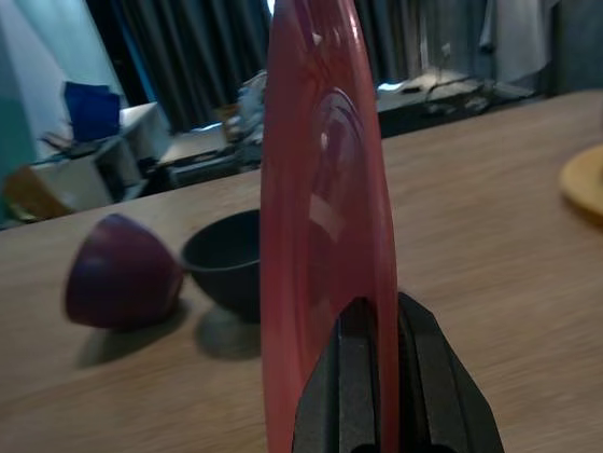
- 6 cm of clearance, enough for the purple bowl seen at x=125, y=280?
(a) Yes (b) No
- (b)
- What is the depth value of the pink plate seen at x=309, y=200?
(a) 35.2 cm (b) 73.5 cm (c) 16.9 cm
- (c)
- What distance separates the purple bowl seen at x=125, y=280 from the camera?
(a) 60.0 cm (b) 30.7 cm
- (b)
